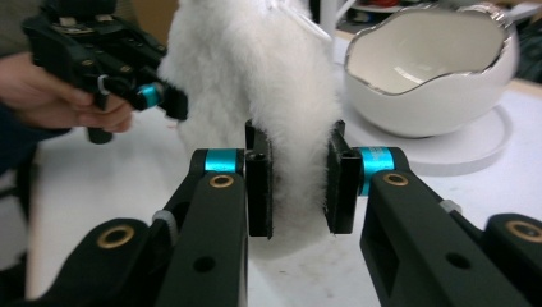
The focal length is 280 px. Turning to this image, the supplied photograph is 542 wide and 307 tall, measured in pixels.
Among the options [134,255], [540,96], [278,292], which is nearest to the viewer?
[134,255]

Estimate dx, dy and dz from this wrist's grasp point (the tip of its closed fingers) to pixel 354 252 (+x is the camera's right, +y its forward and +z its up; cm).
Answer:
(5.0, 8.2, -6.3)

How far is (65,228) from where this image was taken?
0.237 meters

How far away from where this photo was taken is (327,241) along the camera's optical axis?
20.3 cm

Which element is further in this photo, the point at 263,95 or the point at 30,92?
the point at 30,92

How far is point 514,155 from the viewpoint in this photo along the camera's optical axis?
25.0 centimetres

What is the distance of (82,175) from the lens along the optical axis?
11.31 inches

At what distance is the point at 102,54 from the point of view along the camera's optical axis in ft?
0.624

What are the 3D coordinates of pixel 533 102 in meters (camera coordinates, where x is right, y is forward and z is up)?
(0.291, 0.306, 0.055)

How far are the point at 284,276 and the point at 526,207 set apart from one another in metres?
0.189

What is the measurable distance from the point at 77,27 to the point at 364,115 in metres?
0.243

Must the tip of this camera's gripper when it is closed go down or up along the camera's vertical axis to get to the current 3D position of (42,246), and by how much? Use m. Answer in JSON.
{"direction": "down", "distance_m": 0.070}

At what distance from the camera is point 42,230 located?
238 mm

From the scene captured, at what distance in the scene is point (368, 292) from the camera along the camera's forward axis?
0.173m

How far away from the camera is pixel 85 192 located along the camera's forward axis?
0.268m

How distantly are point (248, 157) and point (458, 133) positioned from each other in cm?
25.4

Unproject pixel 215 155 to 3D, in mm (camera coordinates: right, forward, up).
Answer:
(-18, 89, -1)

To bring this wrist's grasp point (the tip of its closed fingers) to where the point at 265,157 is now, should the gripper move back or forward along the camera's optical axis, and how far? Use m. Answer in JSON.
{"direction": "back", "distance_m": 0.027}

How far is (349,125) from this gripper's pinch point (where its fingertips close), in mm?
190

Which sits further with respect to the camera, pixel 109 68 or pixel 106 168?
pixel 106 168

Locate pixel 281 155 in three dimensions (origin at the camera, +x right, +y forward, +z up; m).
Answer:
(0.004, 0.097, -0.001)

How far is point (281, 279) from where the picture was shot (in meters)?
0.185

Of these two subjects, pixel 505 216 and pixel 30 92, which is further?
pixel 30 92

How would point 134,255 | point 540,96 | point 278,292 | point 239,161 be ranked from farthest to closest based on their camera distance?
point 540,96 > point 278,292 > point 239,161 > point 134,255

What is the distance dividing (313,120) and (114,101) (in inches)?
8.03

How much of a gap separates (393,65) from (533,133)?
14.8 cm
